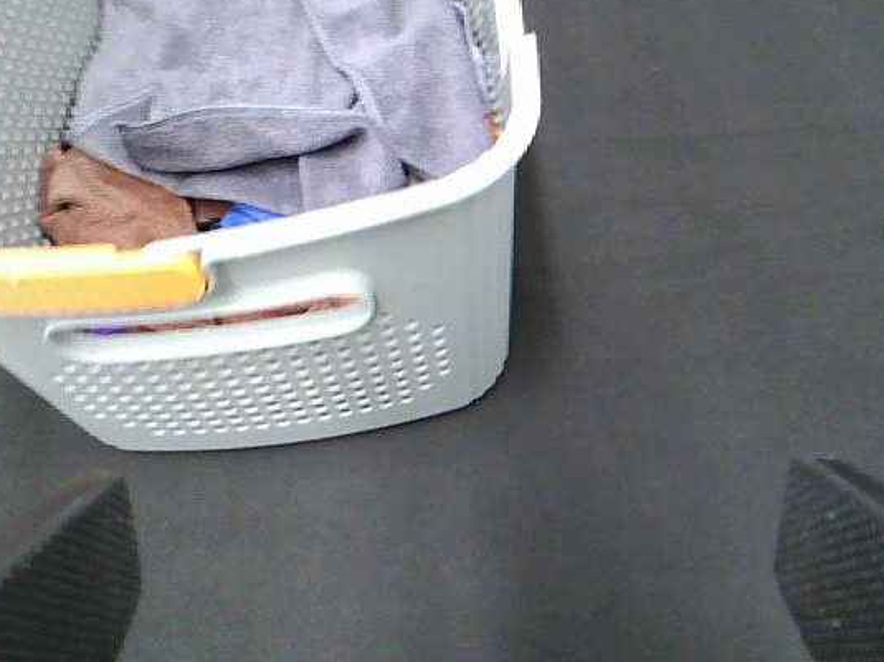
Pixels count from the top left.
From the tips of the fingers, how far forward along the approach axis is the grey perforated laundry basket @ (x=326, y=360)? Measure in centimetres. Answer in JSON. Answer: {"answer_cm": 21.8}
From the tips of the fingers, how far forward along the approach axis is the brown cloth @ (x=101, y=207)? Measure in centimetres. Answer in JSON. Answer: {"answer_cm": 33.6}
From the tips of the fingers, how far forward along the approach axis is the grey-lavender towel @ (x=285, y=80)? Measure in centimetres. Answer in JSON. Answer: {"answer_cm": 40.9}
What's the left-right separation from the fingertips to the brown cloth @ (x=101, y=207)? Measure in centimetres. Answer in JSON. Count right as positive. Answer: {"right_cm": -18.5}
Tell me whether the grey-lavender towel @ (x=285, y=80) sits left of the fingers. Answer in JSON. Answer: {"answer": true}
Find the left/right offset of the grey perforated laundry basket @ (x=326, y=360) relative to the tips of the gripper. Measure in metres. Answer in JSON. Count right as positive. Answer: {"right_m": -0.051}
